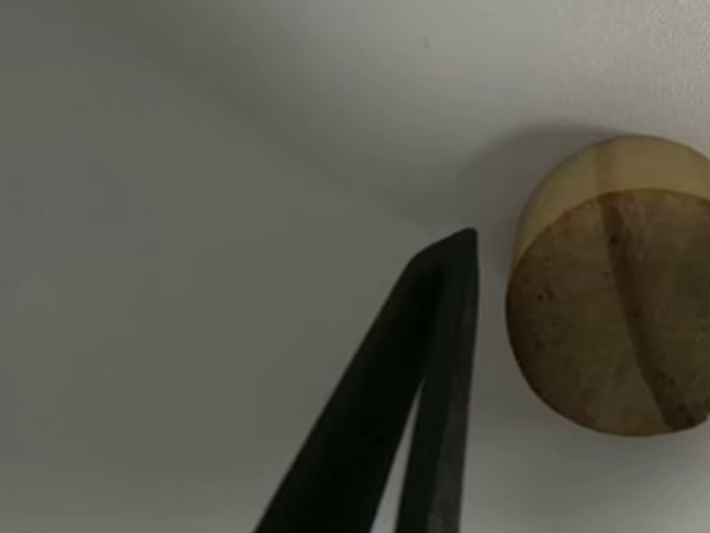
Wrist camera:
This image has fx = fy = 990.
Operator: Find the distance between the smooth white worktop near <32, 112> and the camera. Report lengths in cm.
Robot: About 14.5 cm
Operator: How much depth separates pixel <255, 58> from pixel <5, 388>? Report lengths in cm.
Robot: About 3.5 cm
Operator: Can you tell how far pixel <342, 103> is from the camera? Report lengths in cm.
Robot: About 13.5 cm
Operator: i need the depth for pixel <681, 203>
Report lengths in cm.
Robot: About 10.6 cm
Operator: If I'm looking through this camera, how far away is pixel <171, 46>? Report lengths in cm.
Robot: About 13.6 cm
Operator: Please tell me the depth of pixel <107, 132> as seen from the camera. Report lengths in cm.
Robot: About 14.4 cm
